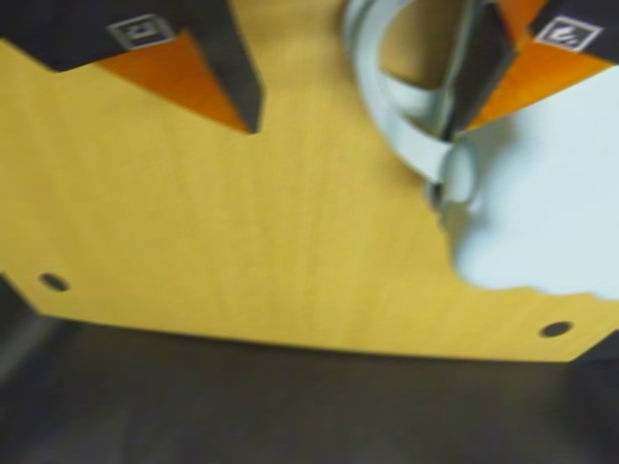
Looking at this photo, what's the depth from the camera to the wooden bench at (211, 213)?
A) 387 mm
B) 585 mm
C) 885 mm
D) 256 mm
A
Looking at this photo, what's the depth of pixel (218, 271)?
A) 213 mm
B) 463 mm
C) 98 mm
B
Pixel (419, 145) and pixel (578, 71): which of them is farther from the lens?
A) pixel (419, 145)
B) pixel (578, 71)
A
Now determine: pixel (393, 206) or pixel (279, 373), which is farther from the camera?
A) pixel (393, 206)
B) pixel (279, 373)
B
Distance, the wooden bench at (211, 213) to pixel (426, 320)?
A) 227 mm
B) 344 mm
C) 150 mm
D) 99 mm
B
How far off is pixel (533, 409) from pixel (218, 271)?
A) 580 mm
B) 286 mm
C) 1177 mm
A
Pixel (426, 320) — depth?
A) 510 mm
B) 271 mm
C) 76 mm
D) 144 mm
A
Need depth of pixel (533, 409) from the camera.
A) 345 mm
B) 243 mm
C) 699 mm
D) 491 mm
D
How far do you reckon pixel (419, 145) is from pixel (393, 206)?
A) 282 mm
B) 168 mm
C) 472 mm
B
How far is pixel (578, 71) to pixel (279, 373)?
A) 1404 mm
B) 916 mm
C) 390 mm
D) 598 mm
D
